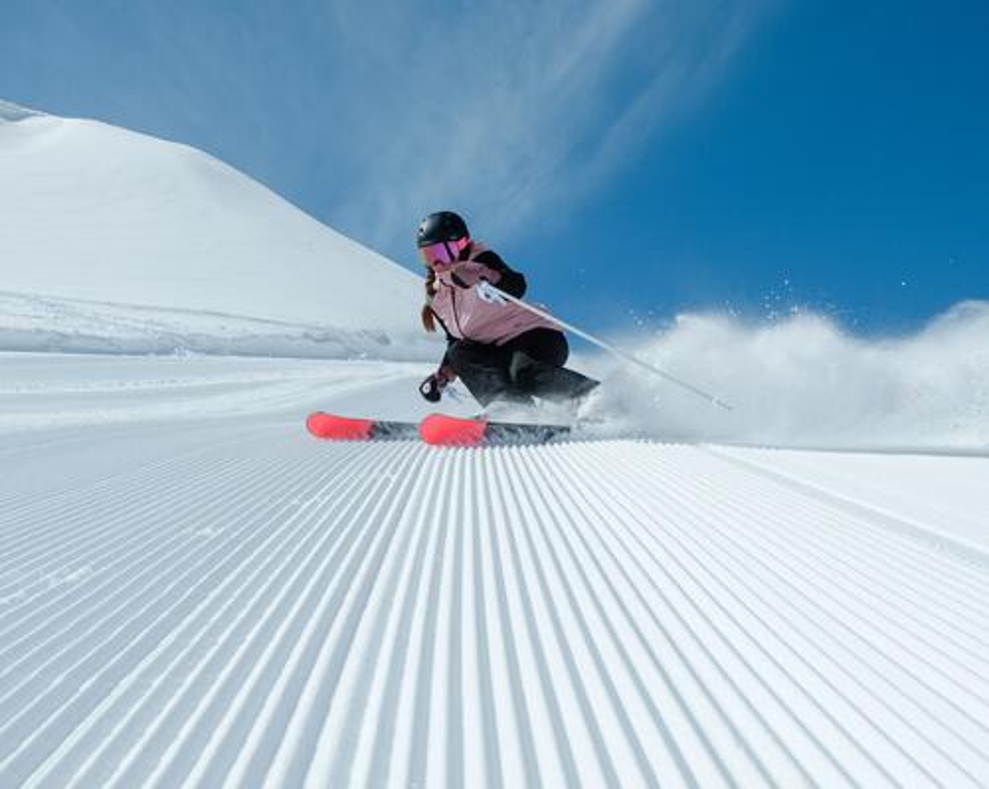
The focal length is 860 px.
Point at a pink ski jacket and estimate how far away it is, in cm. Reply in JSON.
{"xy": [475, 307], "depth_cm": 366.9}
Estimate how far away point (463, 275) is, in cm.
358.2
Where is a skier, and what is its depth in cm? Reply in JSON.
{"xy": [487, 325], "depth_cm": 370.0}
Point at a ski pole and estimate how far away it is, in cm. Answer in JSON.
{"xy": [594, 341], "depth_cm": 340.8}
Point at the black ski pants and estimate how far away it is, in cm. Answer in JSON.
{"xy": [519, 368], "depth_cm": 360.2}
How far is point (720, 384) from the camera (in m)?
3.59
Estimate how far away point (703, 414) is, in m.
3.39
